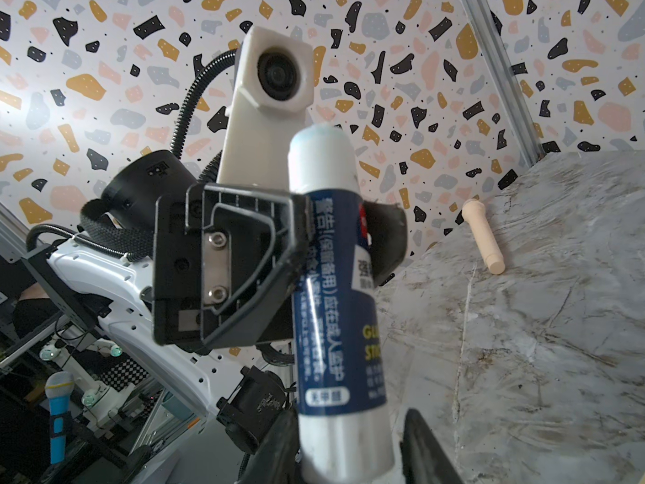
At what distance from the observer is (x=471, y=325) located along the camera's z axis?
17.69 inches

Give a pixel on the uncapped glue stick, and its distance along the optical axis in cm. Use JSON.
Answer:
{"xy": [334, 311], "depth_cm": 8.1}

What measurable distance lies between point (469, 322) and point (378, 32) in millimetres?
599

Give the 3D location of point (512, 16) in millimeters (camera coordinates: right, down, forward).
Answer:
(396, -438, 618)

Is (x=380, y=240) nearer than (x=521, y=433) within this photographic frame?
Yes

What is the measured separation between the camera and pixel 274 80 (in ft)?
0.51

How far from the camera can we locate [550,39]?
573mm

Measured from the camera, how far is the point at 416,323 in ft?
1.75

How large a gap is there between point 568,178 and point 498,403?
0.48m

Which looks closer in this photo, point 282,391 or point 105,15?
point 282,391

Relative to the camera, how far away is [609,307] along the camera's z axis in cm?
33.7

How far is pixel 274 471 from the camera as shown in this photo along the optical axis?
0.229ft

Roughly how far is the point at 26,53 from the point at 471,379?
3.025 ft

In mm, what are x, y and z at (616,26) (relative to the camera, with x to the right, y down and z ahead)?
(477, -325, 466)

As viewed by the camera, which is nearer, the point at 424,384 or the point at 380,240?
the point at 380,240

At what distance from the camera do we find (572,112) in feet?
2.00

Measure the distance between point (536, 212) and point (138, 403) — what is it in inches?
55.47

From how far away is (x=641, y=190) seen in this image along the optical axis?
1.436 feet
